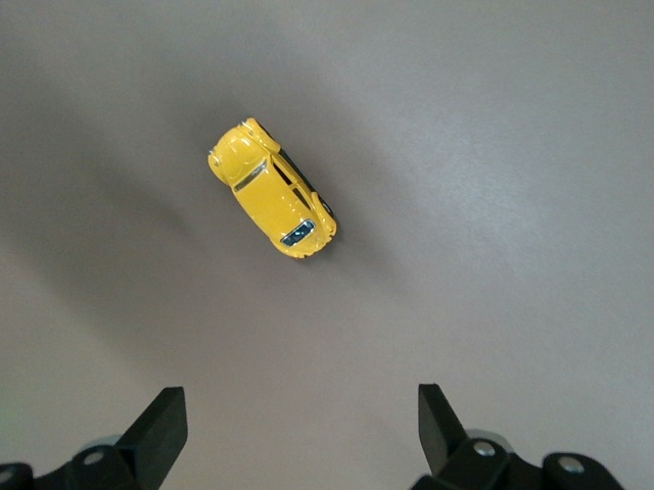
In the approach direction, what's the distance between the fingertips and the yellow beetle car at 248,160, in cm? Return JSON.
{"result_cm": 9.3}
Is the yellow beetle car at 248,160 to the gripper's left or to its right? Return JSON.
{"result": "left"}
